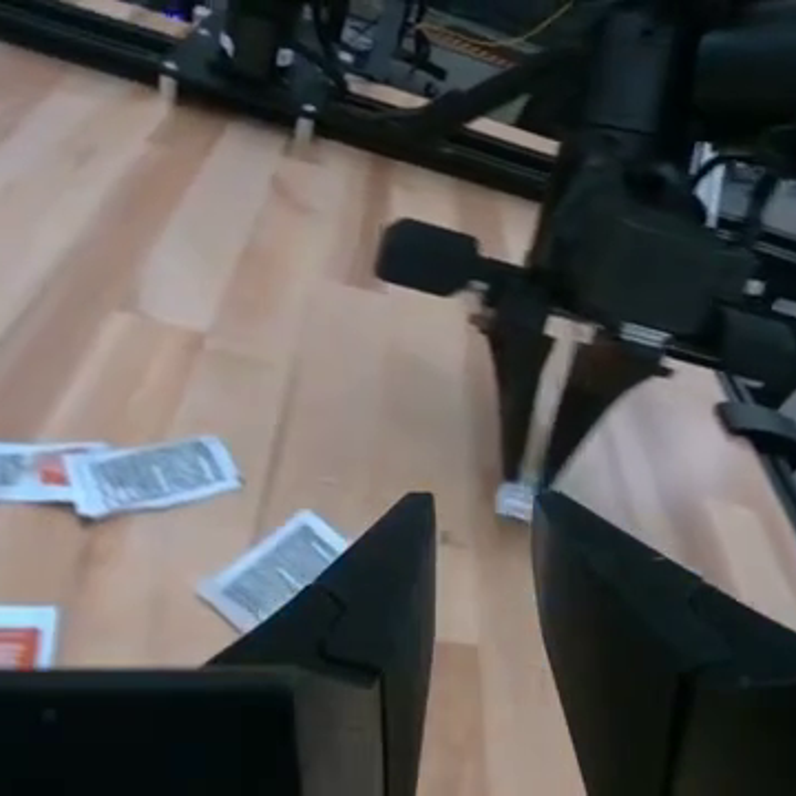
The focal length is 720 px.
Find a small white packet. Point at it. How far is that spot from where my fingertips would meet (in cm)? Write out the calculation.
Where the fingertips would meet: pixel (489, 530), depth ~ 11.0 cm
Small white packet: pixel (253, 587), depth ~ 25.4 cm
Forward = object depth - fingertip depth = 25.4 - 11.0 = 14.4 cm
Right of the fingertips ~ -7.0 cm
Down from the fingertips ~ 4.6 cm
Distance = sqrt(forward**2 + right**2 + down**2) = sqrt(14.4**2 + (-7.0)**2 + 4.6**2) = 16.7 cm
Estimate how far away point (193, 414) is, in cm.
30.8
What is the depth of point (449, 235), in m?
0.298
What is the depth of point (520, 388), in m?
0.316
